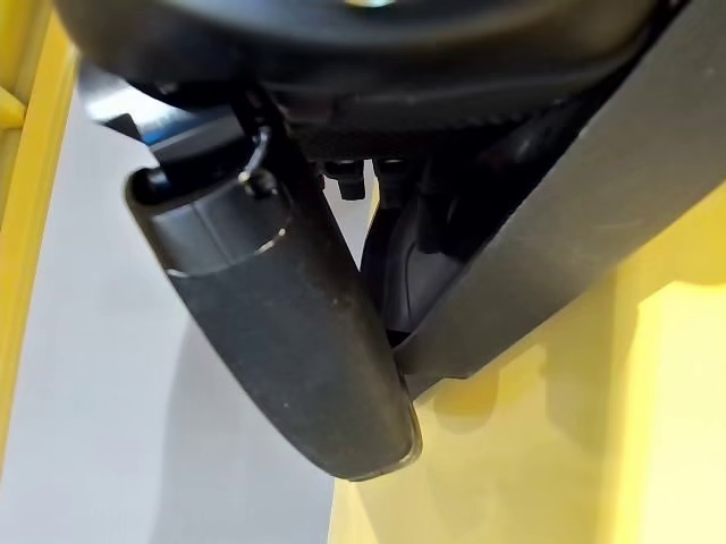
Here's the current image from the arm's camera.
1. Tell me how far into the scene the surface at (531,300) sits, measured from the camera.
3.1 inches.
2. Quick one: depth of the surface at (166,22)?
1.6 inches.
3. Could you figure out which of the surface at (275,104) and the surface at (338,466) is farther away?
The surface at (338,466).
